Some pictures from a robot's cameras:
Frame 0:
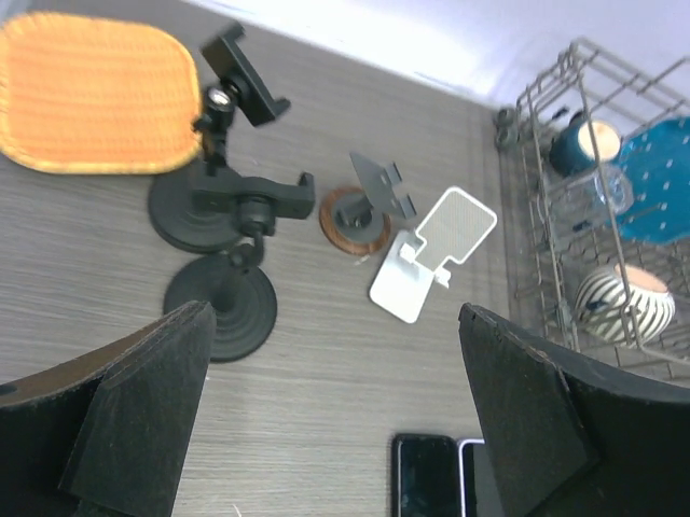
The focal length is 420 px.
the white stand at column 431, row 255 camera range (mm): 471
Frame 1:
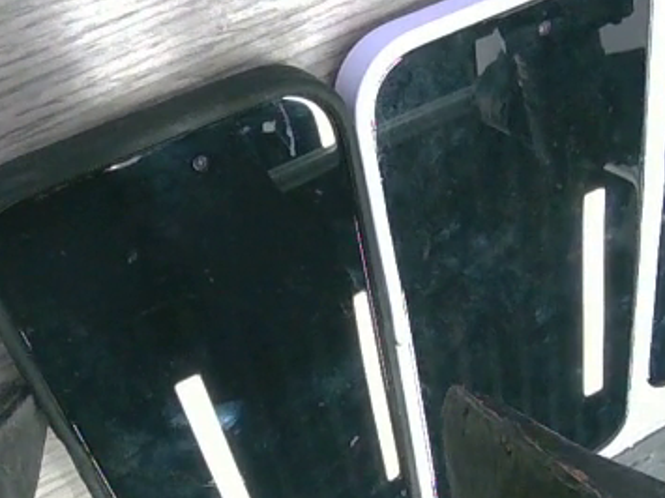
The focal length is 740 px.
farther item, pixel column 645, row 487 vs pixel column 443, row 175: pixel column 443, row 175
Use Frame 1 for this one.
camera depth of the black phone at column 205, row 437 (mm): 156
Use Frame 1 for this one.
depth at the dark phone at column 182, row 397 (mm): 149
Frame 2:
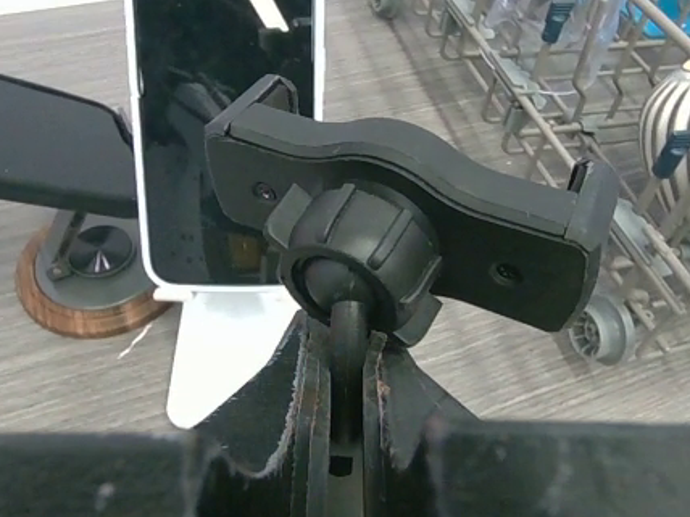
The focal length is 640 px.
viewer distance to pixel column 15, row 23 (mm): 488
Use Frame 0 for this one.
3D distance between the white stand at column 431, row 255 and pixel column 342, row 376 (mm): 164
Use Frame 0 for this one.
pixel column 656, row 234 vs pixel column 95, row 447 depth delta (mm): 526
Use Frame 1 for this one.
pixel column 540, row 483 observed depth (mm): 100
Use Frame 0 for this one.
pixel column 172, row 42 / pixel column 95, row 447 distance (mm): 540
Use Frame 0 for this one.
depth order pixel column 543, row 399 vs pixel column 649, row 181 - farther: pixel column 649, row 181
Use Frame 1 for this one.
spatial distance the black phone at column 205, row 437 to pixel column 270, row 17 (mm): 87
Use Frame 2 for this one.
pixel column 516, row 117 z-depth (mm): 334
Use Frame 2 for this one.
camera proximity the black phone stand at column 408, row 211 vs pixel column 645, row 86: black phone stand at column 408, row 211
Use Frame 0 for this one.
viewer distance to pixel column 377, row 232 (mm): 522
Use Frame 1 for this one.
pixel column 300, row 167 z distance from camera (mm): 141
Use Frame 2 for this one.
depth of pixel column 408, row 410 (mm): 89
